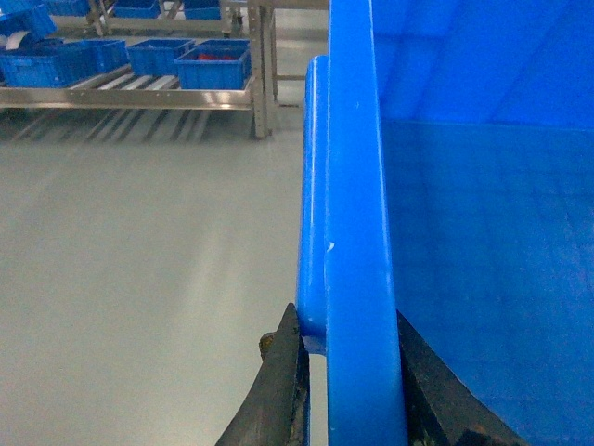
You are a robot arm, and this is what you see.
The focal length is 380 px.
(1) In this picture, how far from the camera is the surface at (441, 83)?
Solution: That's 265 millimeters.
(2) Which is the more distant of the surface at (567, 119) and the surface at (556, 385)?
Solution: The surface at (567, 119) sits farther back.
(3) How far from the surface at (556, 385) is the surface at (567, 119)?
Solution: Looks like 204 millimeters.
